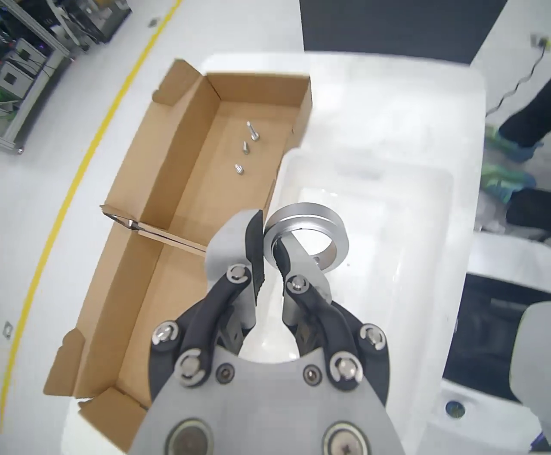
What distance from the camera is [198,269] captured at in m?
0.371

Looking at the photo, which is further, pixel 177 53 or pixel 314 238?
pixel 177 53

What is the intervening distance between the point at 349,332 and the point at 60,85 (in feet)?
10.871

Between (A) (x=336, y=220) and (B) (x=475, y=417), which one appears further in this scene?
(B) (x=475, y=417)

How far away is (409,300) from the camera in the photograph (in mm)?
283

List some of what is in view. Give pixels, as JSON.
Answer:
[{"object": "metal ring", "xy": [305, 210]}]

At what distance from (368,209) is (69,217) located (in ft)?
6.678

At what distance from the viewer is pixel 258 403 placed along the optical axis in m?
0.053

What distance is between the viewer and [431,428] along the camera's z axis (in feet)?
1.603

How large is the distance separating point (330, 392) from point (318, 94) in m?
0.462

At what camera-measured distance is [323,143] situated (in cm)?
36.6

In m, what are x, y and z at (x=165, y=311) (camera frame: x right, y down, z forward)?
(-0.191, 0.148, 0.372)

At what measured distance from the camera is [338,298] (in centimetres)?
30.6

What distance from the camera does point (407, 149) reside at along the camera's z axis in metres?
0.328

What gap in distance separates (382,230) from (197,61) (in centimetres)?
192.2

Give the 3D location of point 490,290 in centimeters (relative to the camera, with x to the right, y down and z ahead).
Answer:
(63.4, 17.2, 54.1)

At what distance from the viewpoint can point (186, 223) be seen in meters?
0.402

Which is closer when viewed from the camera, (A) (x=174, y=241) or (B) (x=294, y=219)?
(B) (x=294, y=219)
